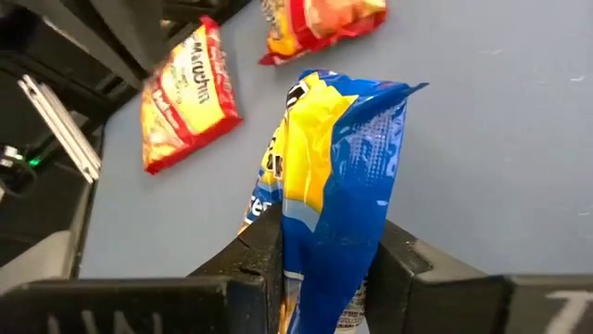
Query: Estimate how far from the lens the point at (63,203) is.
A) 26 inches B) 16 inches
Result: B
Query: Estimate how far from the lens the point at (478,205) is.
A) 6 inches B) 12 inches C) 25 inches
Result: A
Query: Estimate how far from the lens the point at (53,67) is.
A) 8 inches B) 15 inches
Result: B
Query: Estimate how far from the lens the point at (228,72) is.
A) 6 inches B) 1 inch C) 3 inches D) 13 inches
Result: D
